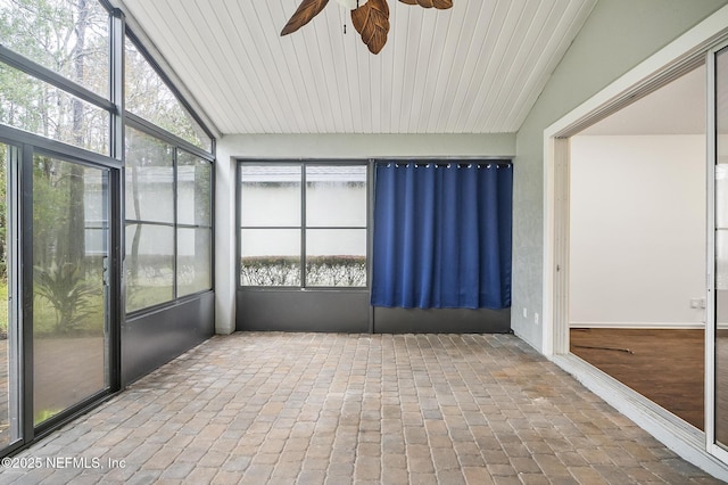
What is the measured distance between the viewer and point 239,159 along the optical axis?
18.2 ft

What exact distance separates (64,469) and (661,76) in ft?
13.6

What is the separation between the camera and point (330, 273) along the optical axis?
5562 mm

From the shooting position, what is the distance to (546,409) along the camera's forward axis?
3.02 meters

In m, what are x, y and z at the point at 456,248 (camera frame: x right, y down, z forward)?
(1.19, 0.08, 5.41)

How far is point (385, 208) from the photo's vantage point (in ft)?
17.8

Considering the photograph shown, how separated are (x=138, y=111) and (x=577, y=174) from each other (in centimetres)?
528

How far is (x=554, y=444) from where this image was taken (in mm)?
2500

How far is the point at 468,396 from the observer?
3.26 meters

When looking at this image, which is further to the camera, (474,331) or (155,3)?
(474,331)

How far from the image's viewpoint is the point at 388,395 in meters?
3.30

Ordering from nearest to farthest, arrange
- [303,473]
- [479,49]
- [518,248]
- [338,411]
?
[303,473]
[338,411]
[479,49]
[518,248]

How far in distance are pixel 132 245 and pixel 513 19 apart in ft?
12.3

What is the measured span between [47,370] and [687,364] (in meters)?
5.21

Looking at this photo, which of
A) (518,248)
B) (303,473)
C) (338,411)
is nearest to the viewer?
(303,473)

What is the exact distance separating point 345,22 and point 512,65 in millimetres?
1766

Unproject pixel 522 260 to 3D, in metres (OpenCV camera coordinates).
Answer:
(1.87, 0.21, 4.97)

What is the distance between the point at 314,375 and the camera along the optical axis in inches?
149

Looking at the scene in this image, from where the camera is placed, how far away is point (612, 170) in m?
5.66

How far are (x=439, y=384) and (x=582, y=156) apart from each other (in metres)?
3.93

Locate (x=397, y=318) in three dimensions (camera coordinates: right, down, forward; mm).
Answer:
(436, 982, 5473)

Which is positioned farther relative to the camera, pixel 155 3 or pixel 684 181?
pixel 684 181

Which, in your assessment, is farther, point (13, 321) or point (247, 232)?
point (247, 232)
